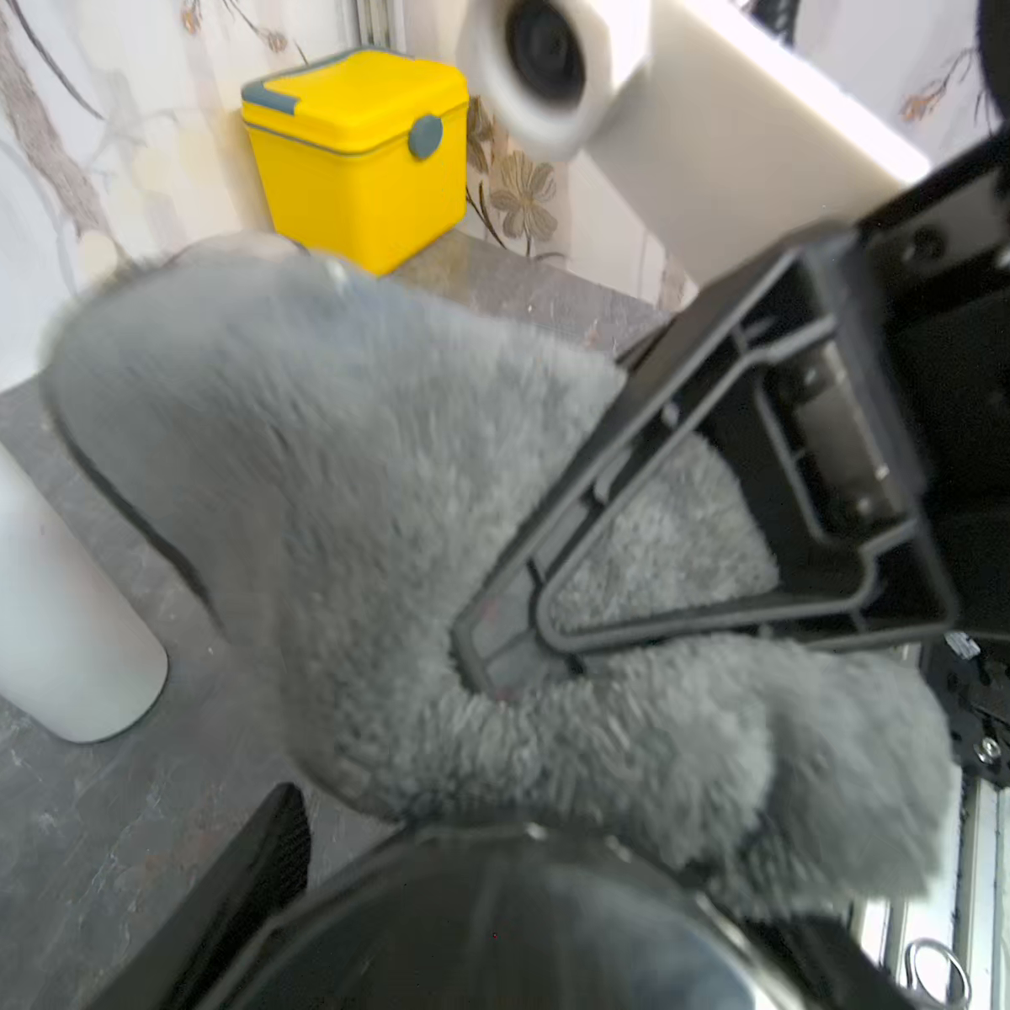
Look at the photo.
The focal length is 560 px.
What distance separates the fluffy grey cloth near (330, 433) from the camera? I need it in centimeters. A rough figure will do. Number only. 8
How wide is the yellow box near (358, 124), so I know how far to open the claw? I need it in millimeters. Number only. 234
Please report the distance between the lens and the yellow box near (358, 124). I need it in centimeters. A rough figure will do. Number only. 53
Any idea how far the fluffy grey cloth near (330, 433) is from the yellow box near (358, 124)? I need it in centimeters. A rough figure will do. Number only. 57
